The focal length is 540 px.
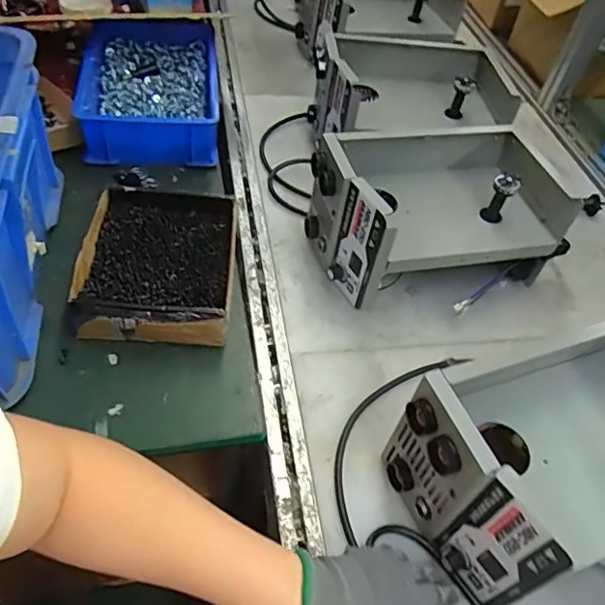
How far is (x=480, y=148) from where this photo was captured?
0.741 m

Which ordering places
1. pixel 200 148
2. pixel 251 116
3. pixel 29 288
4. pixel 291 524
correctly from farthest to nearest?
1. pixel 251 116
2. pixel 200 148
3. pixel 29 288
4. pixel 291 524

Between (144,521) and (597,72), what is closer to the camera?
(144,521)

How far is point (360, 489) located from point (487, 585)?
0.135 m

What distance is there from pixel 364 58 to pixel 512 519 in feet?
2.460

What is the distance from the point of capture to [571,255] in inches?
31.83

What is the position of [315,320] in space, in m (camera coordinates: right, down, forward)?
(0.016, 0.022, 0.668)

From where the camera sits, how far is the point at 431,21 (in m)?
1.065

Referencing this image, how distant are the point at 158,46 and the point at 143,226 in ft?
1.348

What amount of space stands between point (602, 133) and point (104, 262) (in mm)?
944

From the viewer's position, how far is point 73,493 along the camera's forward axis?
0.347 meters

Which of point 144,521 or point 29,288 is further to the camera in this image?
point 29,288

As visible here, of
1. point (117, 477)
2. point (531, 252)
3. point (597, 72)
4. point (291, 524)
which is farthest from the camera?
point (597, 72)

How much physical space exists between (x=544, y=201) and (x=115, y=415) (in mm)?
572

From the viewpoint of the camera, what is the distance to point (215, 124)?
0.788 meters

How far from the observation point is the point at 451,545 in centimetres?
48.2

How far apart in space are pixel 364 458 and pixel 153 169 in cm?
51.2

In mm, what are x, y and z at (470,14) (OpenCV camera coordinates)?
(323, -554, 1045)

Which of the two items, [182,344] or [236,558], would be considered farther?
[182,344]

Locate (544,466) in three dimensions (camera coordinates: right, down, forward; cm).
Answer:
(21.4, 14.5, 48.1)

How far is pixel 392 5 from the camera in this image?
1.085 meters

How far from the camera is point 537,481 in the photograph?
0.474m

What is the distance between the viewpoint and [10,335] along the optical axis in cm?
51.8
